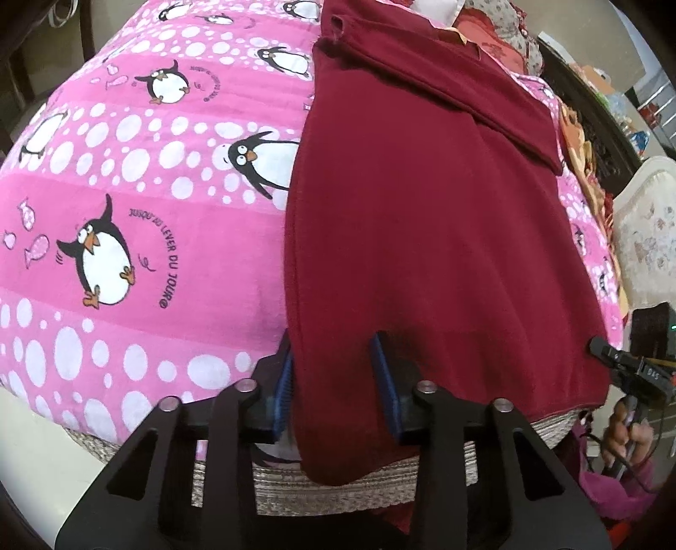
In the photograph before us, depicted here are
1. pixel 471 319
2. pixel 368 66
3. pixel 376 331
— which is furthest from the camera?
pixel 368 66

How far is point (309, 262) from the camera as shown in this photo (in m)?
0.117

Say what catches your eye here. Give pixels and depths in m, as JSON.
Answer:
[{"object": "small garment", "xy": [431, 237], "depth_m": 0.151}, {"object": "pink blanket", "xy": [127, 237], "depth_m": 0.099}, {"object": "woven mat", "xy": [338, 491], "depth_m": 0.109}]

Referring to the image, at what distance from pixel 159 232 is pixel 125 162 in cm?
5.9

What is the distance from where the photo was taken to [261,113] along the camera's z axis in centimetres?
14.9

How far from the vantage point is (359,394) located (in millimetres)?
107

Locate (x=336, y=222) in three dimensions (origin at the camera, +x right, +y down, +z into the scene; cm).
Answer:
(0.1, -2.7, 13.0)

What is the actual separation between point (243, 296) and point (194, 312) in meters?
0.025

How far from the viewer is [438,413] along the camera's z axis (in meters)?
0.065

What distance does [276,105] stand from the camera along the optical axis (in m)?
0.155

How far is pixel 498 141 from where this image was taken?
8.71 inches

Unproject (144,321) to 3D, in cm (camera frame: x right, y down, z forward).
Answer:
(-8.6, 2.0, 9.3)

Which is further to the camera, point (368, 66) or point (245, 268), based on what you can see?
point (368, 66)

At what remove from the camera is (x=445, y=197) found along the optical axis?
0.168 metres

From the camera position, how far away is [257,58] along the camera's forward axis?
0.164m

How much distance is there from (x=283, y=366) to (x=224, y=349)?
3.6cm

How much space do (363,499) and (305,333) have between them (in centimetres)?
11.2

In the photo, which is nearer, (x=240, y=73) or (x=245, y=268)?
(x=245, y=268)
